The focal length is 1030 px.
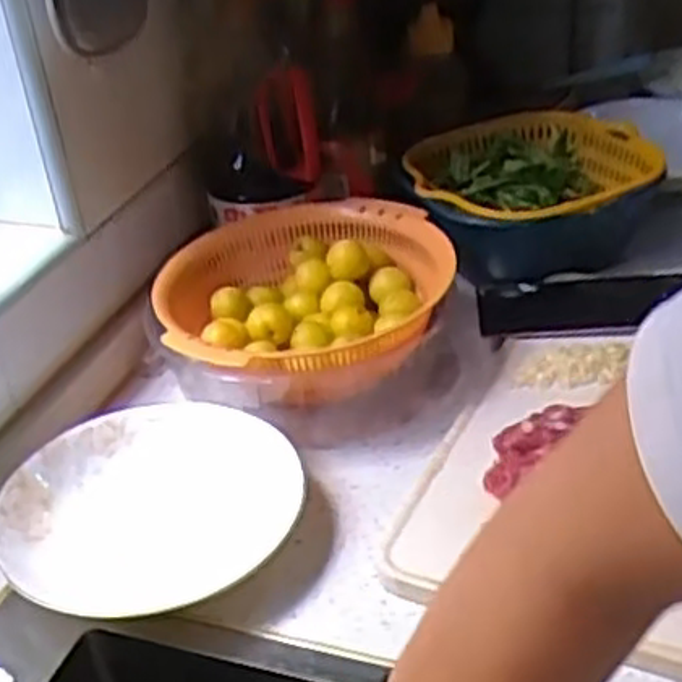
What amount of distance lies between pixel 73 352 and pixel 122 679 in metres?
0.271

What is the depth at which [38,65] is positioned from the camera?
2.494ft

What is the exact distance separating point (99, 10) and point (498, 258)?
0.376m

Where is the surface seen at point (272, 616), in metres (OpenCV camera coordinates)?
(-0.041, 0.166, 0.609)

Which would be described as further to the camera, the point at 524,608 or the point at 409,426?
the point at 409,426

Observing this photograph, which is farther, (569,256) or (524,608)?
(569,256)

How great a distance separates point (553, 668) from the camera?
0.338 metres

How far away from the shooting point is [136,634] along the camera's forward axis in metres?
0.601

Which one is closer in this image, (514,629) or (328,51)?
(514,629)

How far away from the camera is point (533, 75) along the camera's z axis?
132.1 cm

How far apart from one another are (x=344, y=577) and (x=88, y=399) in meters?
0.292

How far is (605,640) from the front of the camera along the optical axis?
0.335m

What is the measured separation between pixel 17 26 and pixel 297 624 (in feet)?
1.498

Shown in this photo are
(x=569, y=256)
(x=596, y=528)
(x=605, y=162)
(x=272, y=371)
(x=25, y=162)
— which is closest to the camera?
(x=596, y=528)

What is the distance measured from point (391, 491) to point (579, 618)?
375mm

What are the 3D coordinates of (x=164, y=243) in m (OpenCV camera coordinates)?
(-0.156, -0.085, 0.922)

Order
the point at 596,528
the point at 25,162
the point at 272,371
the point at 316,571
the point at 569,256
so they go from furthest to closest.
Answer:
the point at 569,256 → the point at 25,162 → the point at 272,371 → the point at 316,571 → the point at 596,528

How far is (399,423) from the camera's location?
30.31 inches

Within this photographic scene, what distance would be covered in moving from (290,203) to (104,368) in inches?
8.67

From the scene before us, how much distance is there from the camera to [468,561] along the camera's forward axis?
357 millimetres

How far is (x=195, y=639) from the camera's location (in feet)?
1.966

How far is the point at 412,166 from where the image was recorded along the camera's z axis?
0.977m

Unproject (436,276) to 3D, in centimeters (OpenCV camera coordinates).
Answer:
(7.5, -5.0, 82.4)
